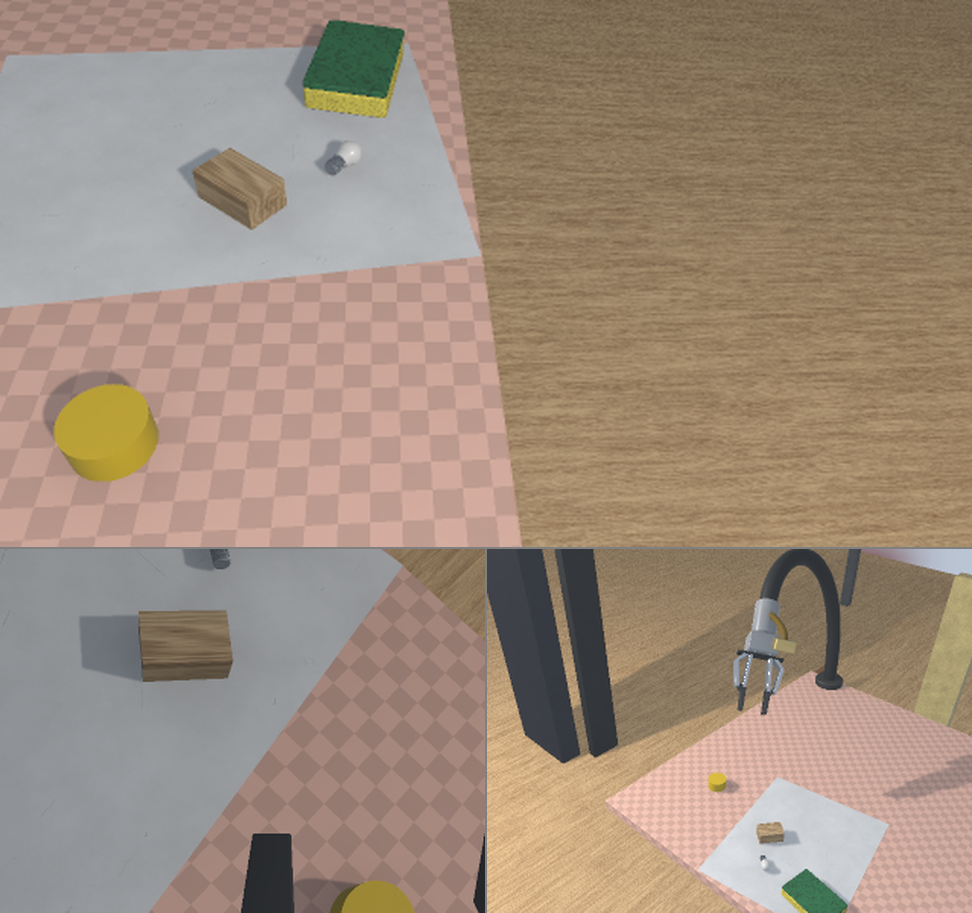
Now determine: the spot at pixel (222, 779) or the spot at pixel (443, 553), which is farther from the camera?
spot at pixel (443, 553)
The block near (185, 644) is how far from the camera, in centimetres? Number only.
37.0
Please report the distance between the lens and the spot at pixel (445, 613). (in centimetres) Number only.
43.8
The block near (185, 644) from the spot at pixel (445, 613), distance, in centimetres? Number only.
19.6
Can you measure the spot at pixel (443, 553) to the spot at pixel (325, 909), in centimetres? Number only.
119.1
From the camera, how far is the spot at pixel (60, 571), in centimetres? Number only.
40.2
What's the depth of the spot at pixel (320, 692) in this frame, in centimetres? Number only.
40.2
